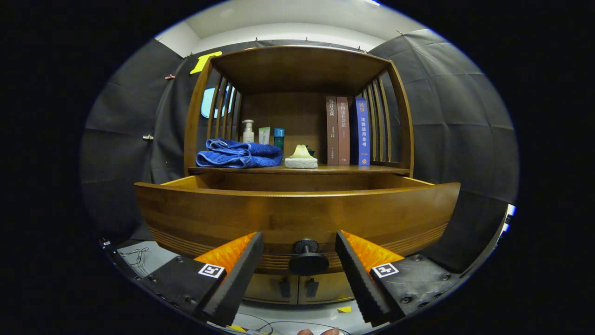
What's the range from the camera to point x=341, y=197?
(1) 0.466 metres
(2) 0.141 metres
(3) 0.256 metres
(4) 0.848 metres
2
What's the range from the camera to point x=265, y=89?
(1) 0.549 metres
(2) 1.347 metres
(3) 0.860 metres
1
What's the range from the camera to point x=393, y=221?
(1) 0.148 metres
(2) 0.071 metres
1
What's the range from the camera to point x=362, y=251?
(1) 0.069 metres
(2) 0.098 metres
2
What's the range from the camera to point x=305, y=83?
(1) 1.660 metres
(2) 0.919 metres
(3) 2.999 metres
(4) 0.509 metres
4
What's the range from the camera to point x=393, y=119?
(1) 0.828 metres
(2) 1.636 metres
1
